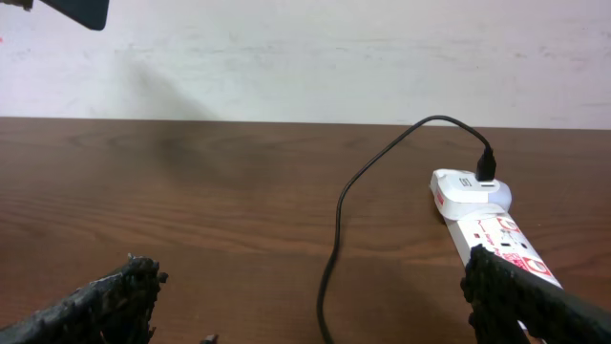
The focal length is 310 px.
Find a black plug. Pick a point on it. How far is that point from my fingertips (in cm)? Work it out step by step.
Where the fingertips would meet: pixel (302, 284), depth ≈ 9.5 cm
Black plug: pixel (487, 163), depth ≈ 32.4 cm
Forward = object depth - fingertip depth = 32.4 - 9.5 = 22.9 cm
Right of the fingertips ≈ 19.4 cm
Down from the fingertips ≈ -4.2 cm
Distance = sqrt(forward^2 + right^2 + down^2) = sqrt(22.9^2 + 19.4^2 + (-4.2)^2) = 30.3 cm
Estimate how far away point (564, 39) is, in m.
0.504
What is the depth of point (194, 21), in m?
0.556
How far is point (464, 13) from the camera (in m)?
0.501
